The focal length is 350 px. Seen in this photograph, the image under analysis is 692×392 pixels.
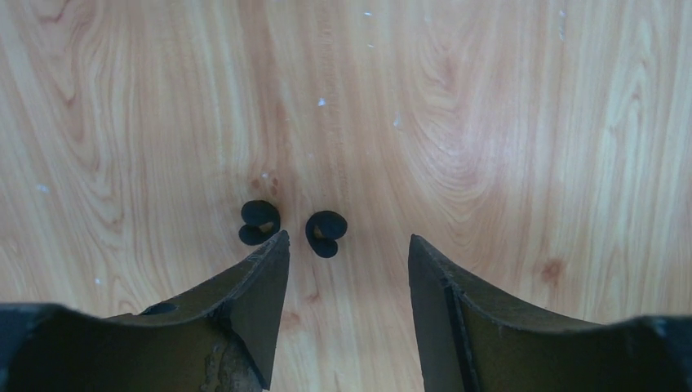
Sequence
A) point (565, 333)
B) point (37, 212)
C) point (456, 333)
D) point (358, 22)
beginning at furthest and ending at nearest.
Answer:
point (37, 212) > point (358, 22) > point (456, 333) > point (565, 333)

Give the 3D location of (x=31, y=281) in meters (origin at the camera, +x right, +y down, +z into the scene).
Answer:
(-0.209, 0.053, 0.228)

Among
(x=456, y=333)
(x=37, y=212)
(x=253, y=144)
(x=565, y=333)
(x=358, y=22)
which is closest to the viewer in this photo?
(x=565, y=333)

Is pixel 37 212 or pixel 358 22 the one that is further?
pixel 37 212

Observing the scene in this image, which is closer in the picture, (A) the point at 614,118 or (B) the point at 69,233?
(A) the point at 614,118

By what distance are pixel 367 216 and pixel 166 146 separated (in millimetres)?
119

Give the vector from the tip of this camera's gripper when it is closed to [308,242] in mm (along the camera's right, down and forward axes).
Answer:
(-24, 8, 58)

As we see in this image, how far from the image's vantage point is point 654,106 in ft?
0.57

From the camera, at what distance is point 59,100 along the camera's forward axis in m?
0.19

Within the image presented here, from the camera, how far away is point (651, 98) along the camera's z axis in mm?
173

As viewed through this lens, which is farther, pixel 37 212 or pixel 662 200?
pixel 37 212

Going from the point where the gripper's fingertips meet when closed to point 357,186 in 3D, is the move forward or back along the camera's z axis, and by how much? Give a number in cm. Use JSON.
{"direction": "forward", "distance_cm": 4.6}

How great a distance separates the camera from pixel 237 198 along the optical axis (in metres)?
0.20

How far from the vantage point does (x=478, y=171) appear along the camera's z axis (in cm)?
18.9

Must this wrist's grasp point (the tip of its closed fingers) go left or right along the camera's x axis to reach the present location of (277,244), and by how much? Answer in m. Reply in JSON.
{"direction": "left", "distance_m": 0.025}

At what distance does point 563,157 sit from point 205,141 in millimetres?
192

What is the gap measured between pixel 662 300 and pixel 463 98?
170 millimetres

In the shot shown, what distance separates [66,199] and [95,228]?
23 mm

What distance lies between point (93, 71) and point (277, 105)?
0.10 m

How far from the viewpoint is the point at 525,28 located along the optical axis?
16.7cm

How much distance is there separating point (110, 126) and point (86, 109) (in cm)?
1.5

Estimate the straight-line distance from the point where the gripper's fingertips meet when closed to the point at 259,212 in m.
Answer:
0.07

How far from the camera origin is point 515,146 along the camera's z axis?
184 mm

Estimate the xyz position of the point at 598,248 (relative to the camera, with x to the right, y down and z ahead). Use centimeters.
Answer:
(14.0, 2.8, 19.8)

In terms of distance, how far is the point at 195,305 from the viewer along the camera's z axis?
2.96 inches

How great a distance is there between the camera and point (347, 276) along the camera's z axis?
0.21 m

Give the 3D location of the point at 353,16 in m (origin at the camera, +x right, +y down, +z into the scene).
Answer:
(0.001, -0.088, 0.170)
